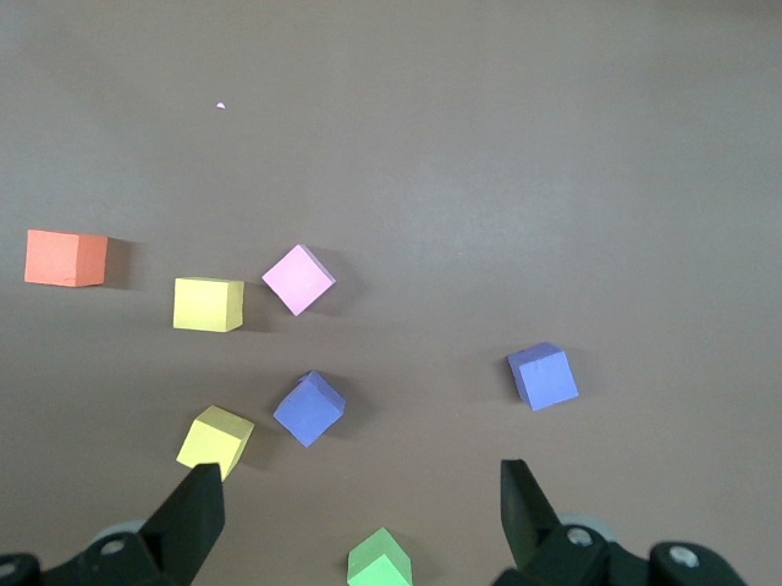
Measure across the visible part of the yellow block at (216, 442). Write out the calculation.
Physical size ≈ 6.8 cm
Edges: (189, 430), (240, 453)
Size in the image = √((240 - 189)² + (453 - 430)²) = 56 px
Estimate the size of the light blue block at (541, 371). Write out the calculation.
Physical size ≈ 7.3 cm
Edges: (533, 347), (552, 404)
Size in the image = √((552 - 533)² + (404 - 347)²) = 60 px
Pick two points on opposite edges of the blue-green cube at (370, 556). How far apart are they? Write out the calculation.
Physical size ≈ 8.0 cm
Edges: (348, 556), (408, 556)
Size in the image = 408 - 348 = 60 px
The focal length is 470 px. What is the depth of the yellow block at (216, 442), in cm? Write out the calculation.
Depth = focal length × physical size / size in the image = 470 × 6.8 / 56 = 57.1 cm
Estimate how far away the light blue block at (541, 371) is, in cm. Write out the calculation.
Depth = focal length × physical size / size in the image = 470 × 7.3 / 60 = 57.2 cm
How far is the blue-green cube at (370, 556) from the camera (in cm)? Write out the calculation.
Depth = focal length × physical size / size in the image = 470 × 8.0 / 60 = 62.7 cm
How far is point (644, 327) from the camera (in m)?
0.618
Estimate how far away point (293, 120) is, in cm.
59.5
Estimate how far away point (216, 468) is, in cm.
14.7
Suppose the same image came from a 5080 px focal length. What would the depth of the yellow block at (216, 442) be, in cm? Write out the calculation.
Depth = focal length × physical size / size in the image = 5080 × 6.8 / 56 = 616.9 cm
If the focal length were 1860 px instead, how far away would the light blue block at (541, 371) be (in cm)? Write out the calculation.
Depth = focal length × physical size / size in the image = 1860 × 7.3 / 60 = 226.3 cm
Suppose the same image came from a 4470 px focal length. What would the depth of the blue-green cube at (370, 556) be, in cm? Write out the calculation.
Depth = focal length × physical size / size in the image = 4470 × 8.0 / 60 = 596.0 cm
